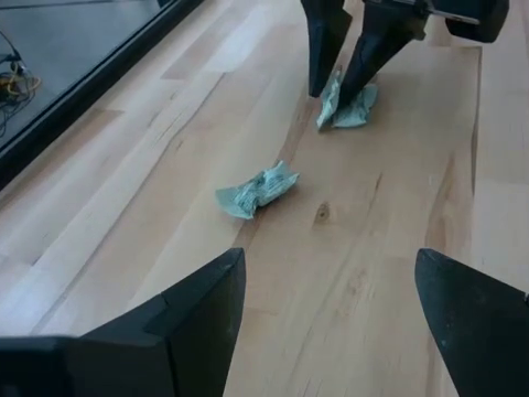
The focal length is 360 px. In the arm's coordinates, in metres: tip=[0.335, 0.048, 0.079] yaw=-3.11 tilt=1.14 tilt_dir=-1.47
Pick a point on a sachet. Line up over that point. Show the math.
Sachet: at (348, 107)
Going straight down, the gripper lands at: (346, 358)
Error right in the image ≈ 0.019 m
Error up in the image ≈ 0.177 m
Image right, in the arm's axes = (cos(yaw), sin(yaw)) = (cos(-3.11), sin(-3.11)) = (-1.000, -0.032)
Image up, in the arm's axes = (-sin(yaw), cos(yaw)) = (0.032, -1.000)
Move = error right × image right + error up × image up = 0.019 × (-1.000, -0.032) + 0.177 × (0.032, -1.000) = (-0.013, -0.178) m
New position = tip + move = (0.335, 0.048) + (-0.013, -0.178) = (0.322, -0.130) m
Length of the move = √((-0.013)² + (-0.178)²) = 0.178 m
Lined up to begin with (within 0.02 m)? 0.178 ≥ 0.02, so no
